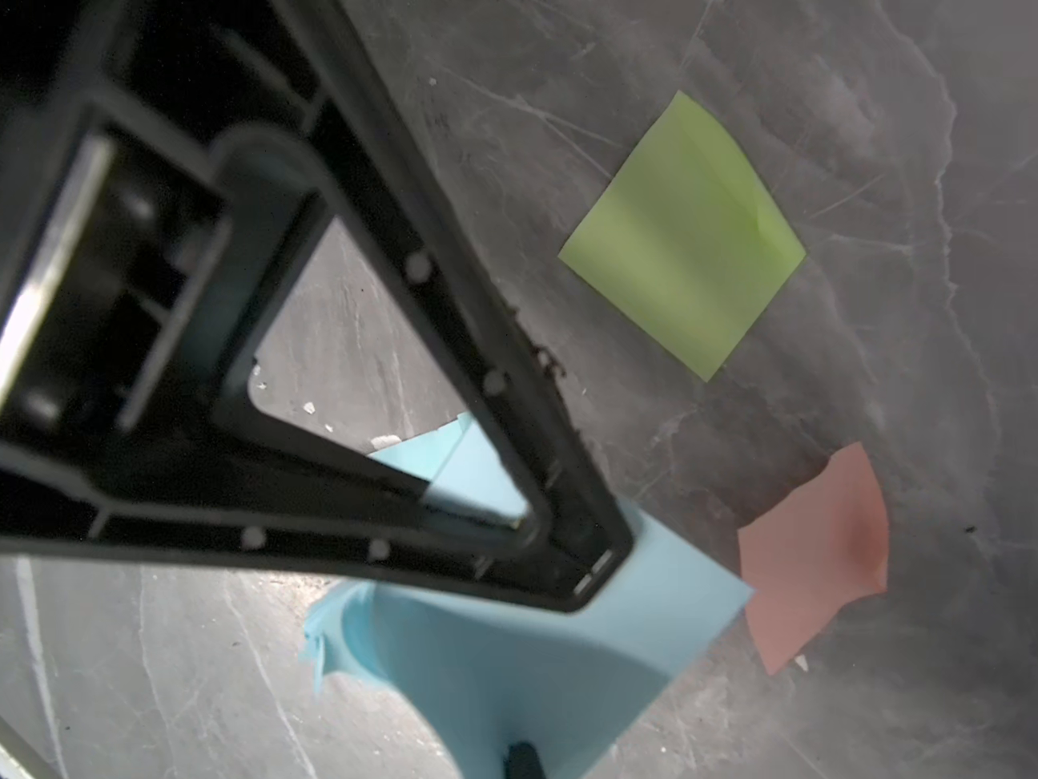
(1) In this picture, how far from the camera is the pink page located at (814,549)?
[A] 10 cm [B] 42 cm [C] 20 cm
Solution: C
(2) is the green page located at (685,245) over 9.9 cm wide
[A] No [B] Yes
Solution: A
